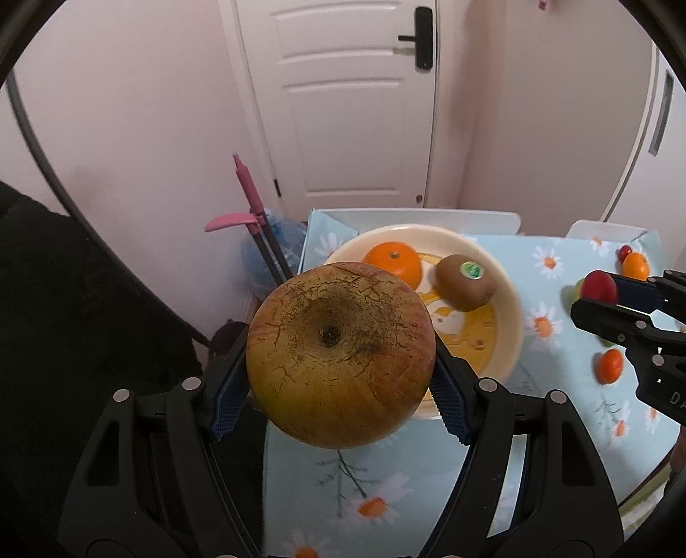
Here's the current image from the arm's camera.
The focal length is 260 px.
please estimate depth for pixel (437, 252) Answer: 11.1 inches
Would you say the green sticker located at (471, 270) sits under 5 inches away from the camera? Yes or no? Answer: no
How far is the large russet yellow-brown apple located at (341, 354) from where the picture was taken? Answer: 2.8 inches
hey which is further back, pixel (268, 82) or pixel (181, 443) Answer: pixel (268, 82)
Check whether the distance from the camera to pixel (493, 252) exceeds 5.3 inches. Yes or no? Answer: yes
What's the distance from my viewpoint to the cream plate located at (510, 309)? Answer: 8.3 inches
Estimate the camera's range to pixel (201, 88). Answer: 25.4 inches
